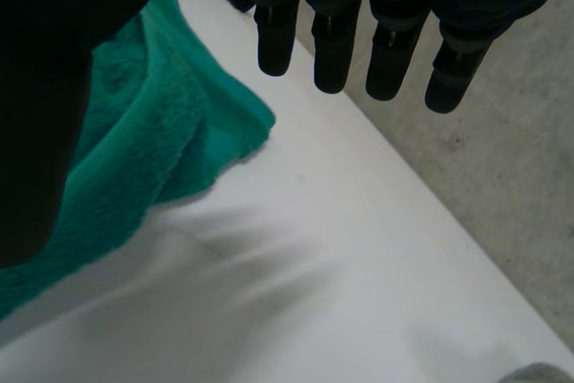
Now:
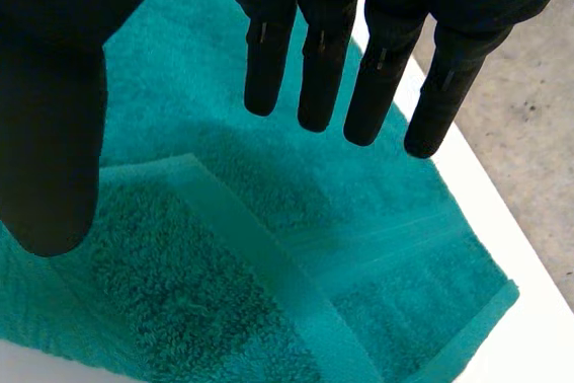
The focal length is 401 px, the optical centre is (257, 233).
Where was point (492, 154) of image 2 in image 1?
[434, 178]
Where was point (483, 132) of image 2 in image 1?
[424, 161]
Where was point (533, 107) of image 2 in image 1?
[457, 140]
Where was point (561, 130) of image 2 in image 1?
[481, 155]
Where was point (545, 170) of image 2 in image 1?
[475, 186]
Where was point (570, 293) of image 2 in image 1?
[512, 275]
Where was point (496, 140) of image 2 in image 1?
[435, 166]
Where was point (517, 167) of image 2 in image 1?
[455, 186]
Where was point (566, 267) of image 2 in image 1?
[505, 256]
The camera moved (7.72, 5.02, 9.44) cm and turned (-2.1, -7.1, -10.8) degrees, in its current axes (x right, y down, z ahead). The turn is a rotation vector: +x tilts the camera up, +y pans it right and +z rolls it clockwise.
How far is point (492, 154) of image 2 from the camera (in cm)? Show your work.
In image 1: (434, 178)
Lens distortion: small
With the camera's turn undone = (434, 178) rotated by (2.1, 7.1, 10.8) degrees = (507, 200)
Shift in y = 200 - 154 = 46 px
Pixels from centre = 200 - 233 = -33 px
Depth = (focal length * move down - pixels from centre * move ahead) / shift = (401 * 5.02 - (-33) * 9.44) / 46 = (2013.02 - (-311.52)) / 46 = 2324.54 / 46 = 50.5 cm
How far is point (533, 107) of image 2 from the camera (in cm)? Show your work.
In image 1: (457, 140)
Lens distortion: small
With the camera's turn undone = (457, 140) rotated by (2.1, 7.1, 10.8) degrees = (542, 164)
Shift in y = 164 - 107 = 57 px
Pixels from centre = 164 - 233 = -69 px
Depth = (focal length * move down - pixels from centre * move ahead) / shift = (401 * 5.02 - (-69) * 9.44) / 57 = (2013.02 - (-651.36)) / 57 = 2664.38 / 57 = 46.7 cm
